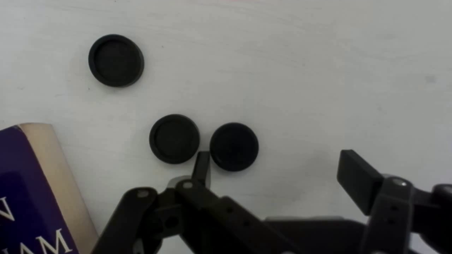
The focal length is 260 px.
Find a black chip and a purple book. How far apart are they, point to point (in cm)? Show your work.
Black chip: pixel (115, 56), depth ≈ 15.9 cm
Purple book: pixel (46, 224), depth ≈ 14.2 cm
Difference in the image plane ≈ 10.1 cm
Depth difference = 15.9 - 14.2 = 1.7 cm
Total distance = √(difference in the image plane² + depth difference²) = √(10.1² + 1.7²) = 10.2 cm
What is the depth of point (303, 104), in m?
0.170
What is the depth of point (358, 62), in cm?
16.9
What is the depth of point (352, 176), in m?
0.143
